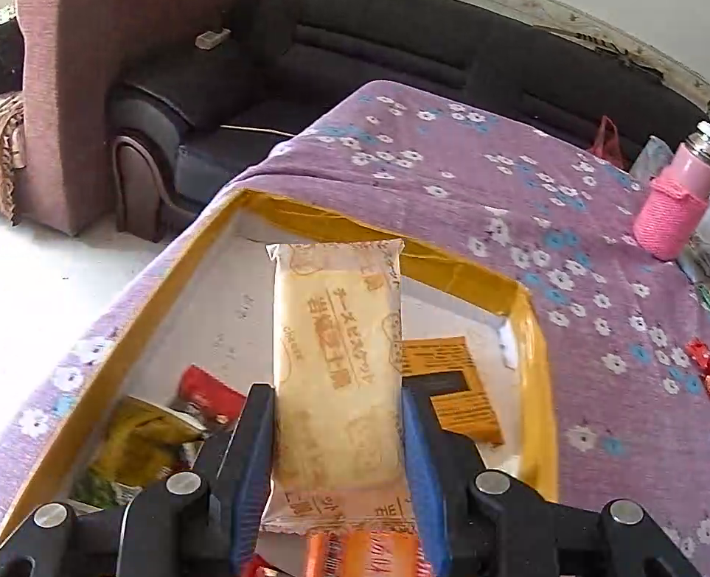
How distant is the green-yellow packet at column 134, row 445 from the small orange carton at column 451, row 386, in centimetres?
17.5 cm
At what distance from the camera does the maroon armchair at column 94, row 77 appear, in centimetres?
101.6 cm
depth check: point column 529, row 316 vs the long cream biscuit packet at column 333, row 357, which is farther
point column 529, row 316
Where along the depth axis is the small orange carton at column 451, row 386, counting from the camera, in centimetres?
25.9 cm
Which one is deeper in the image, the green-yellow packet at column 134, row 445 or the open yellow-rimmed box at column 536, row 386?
the open yellow-rimmed box
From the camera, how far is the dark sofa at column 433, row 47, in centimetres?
133.5 cm
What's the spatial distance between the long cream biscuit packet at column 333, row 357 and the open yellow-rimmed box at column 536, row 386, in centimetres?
18.8 cm
